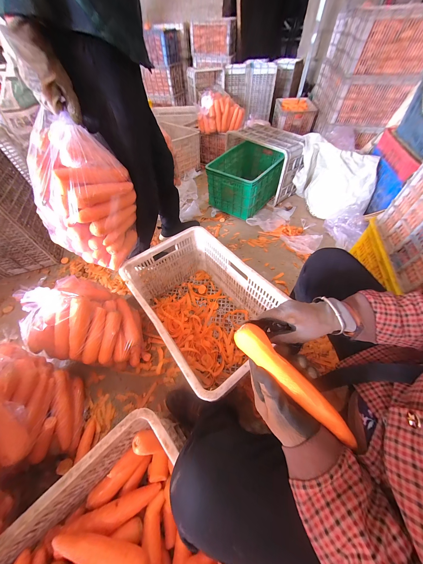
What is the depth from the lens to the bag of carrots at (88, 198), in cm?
54.5
